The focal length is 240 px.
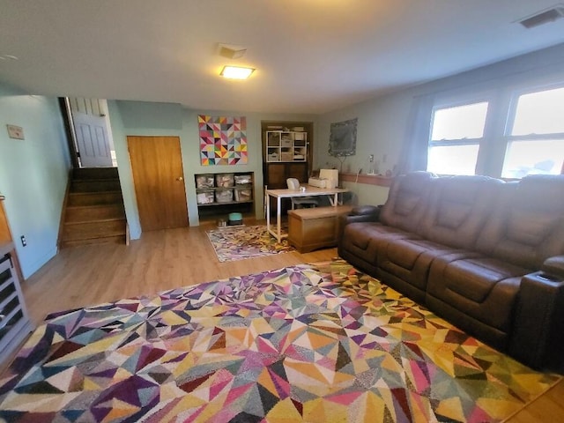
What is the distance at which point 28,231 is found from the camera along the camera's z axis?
297 cm

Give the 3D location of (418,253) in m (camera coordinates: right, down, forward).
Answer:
(1.24, 0.38, 2.22)

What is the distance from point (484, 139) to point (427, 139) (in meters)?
0.62

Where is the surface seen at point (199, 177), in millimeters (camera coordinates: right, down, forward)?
(-1646, -678, 4879)

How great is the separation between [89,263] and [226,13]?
3.38 m

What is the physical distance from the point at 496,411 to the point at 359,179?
11.2ft

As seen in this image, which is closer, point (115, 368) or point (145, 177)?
point (115, 368)

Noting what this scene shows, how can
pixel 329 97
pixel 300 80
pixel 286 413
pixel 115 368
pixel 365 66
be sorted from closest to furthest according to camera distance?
1. pixel 286 413
2. pixel 115 368
3. pixel 365 66
4. pixel 300 80
5. pixel 329 97

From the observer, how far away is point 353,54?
7.08 ft

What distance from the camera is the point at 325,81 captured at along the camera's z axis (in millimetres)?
2941

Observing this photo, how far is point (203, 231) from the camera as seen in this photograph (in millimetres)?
4559

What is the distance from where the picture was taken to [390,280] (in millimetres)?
2479

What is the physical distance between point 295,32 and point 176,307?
8.06 ft

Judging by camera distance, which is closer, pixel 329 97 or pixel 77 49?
pixel 77 49

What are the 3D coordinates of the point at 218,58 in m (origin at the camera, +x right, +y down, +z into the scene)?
(-0.58, -1.38, 2.21)

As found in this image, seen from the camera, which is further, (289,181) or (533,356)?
(289,181)

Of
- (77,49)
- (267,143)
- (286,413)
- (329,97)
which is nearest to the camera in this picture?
(286,413)

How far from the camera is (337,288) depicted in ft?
8.23

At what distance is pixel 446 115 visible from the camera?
10.1ft

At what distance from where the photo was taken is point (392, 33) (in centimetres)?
179

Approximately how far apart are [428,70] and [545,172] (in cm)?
148

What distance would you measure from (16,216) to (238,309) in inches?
111

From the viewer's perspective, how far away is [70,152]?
460cm
